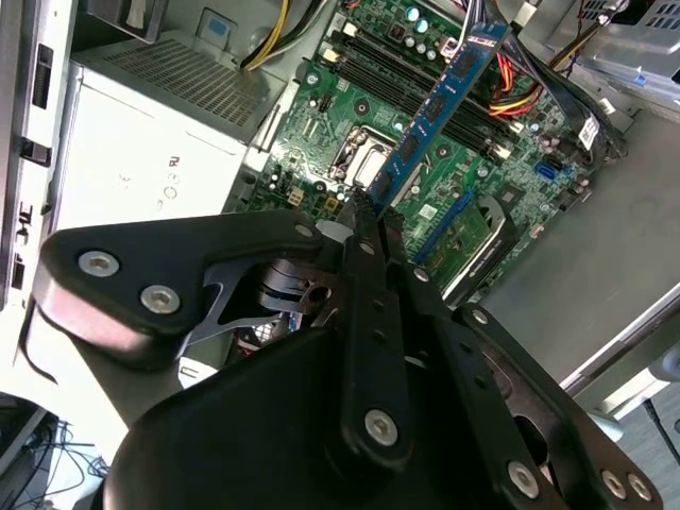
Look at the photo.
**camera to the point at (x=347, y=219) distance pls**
0.155 meters.

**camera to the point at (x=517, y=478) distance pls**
0.065 meters.

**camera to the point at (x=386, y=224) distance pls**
0.147 meters.

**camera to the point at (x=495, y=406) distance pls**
0.079 meters.

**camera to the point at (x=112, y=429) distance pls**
0.064 meters.

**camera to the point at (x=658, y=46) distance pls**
0.200 meters.

